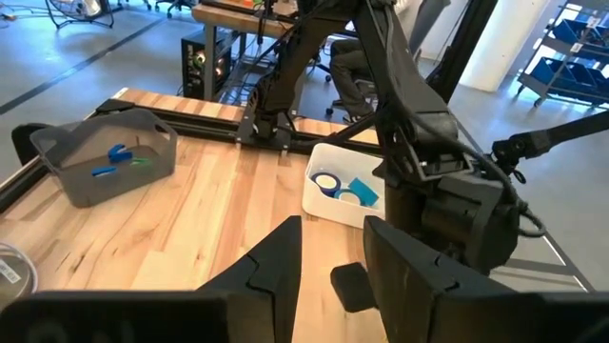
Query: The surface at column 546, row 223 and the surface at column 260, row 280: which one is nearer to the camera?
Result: surface at column 260, row 280
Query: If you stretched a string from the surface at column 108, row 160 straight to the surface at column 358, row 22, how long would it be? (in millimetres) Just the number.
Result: 523
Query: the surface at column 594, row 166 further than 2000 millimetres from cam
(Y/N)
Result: Y.
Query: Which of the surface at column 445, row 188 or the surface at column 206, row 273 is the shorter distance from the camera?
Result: surface at column 445, row 188
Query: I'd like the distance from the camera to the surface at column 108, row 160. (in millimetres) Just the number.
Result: 591
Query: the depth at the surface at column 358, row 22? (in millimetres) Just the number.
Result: 359
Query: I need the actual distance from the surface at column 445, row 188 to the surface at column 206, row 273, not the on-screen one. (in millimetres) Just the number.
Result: 346
